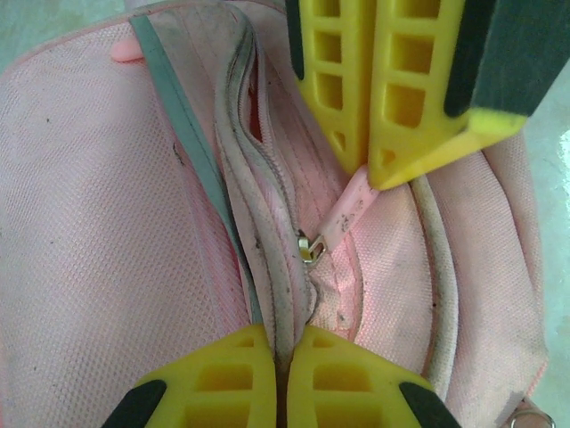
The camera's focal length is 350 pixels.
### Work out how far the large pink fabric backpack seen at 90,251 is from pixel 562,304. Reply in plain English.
A straight line from the large pink fabric backpack seen at 90,251 to pixel 562,304 would be 20.3 cm long.

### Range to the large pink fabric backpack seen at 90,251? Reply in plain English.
In camera coordinates, the large pink fabric backpack seen at 90,251 has a depth of 12.3 cm.

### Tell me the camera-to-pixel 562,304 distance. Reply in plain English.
From where the picture was taken, pixel 562,304 is about 16.0 cm away.

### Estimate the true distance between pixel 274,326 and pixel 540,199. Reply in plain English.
Measured point to point, pixel 274,326 and pixel 540,199 are 16.5 cm apart.

